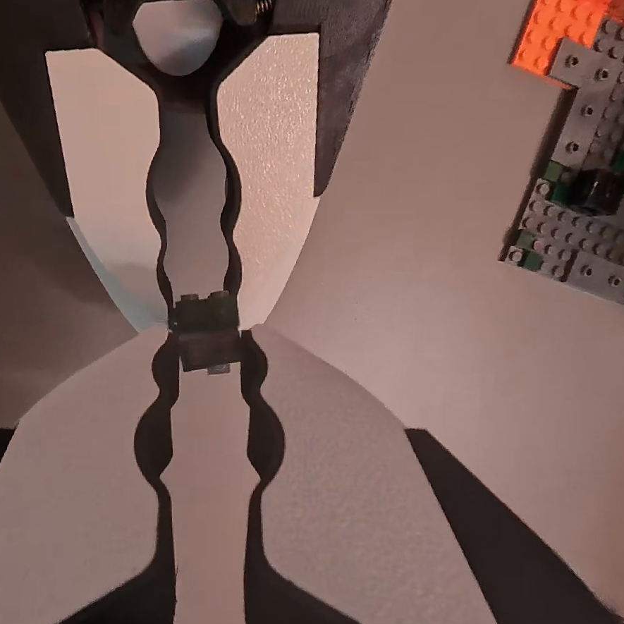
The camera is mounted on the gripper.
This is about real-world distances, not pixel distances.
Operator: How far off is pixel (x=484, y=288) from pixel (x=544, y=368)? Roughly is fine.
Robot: 6 cm
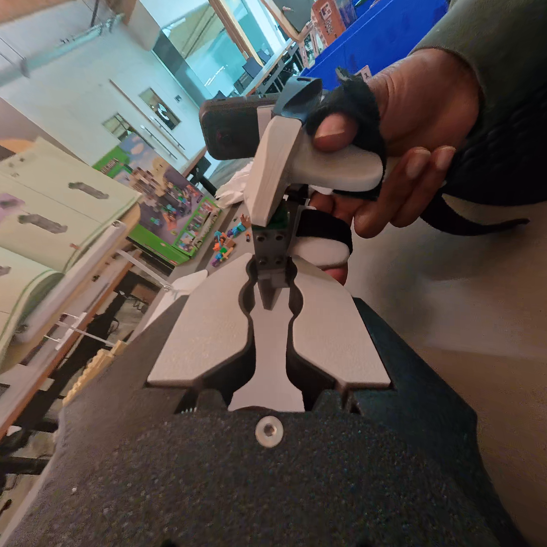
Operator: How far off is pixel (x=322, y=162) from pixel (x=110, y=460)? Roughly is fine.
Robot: 12 cm
